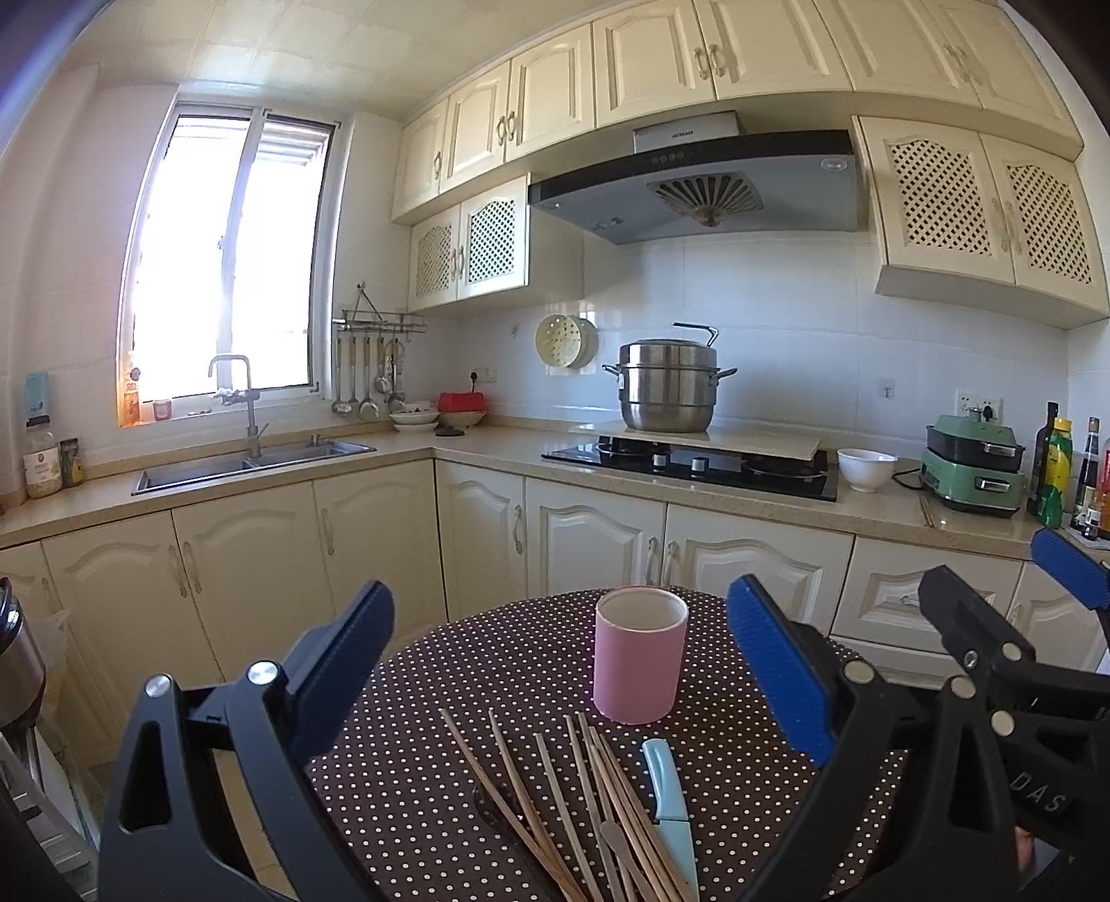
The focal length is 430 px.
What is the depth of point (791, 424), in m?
1.170
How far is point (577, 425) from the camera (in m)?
1.690
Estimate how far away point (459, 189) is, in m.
1.342
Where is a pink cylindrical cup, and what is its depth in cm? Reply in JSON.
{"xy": [639, 654], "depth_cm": 31.4}
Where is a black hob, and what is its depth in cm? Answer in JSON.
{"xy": [694, 465], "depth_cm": 92.3}
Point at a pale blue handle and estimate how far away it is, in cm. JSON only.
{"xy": [665, 797], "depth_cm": 23.6}
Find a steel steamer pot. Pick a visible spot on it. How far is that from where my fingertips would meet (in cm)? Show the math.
Where the fingertips would meet: pixel (557, 575), depth ~ 13.1 cm
Steel steamer pot: pixel (667, 386), depth ~ 104.9 cm
Ahead = object depth - fingertip depth = 104.9 - 13.1 = 91.8 cm
Right of the fingertips ~ 27.9 cm
Down from the fingertips ~ -23.3 cm
Distance = sqrt(ahead**2 + right**2 + down**2) = sqrt(91.8**2 + 27.9**2 + (-23.3)**2) = 98.7 cm
